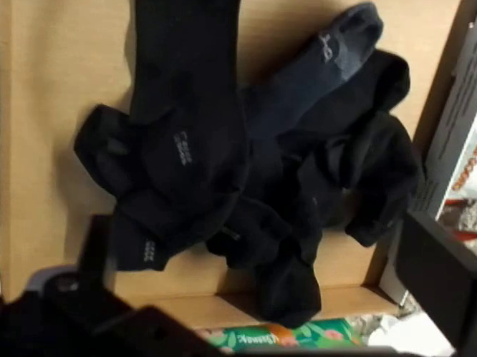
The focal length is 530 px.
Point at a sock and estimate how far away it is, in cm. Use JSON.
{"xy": [335, 52], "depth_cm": 40.0}
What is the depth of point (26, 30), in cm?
37.2
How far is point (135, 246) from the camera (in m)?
0.438
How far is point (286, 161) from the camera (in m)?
0.451
